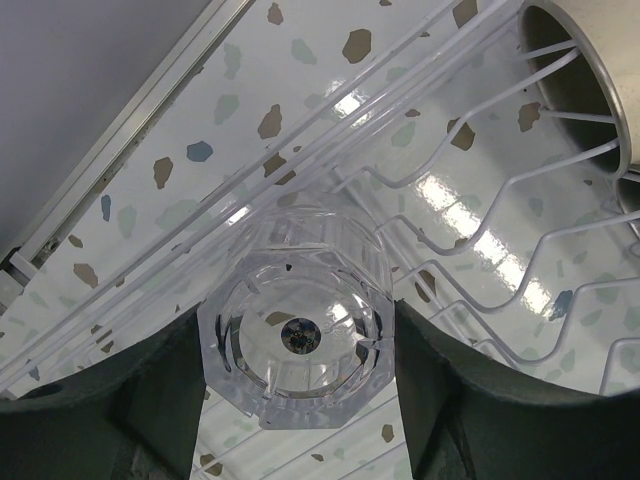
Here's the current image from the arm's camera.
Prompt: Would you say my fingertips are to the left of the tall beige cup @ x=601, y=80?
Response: Yep.

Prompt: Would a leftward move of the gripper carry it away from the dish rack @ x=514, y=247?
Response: Yep.

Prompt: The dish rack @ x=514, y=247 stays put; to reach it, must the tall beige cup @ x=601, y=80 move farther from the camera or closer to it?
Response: farther

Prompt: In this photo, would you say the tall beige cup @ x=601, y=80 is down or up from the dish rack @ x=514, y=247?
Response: up

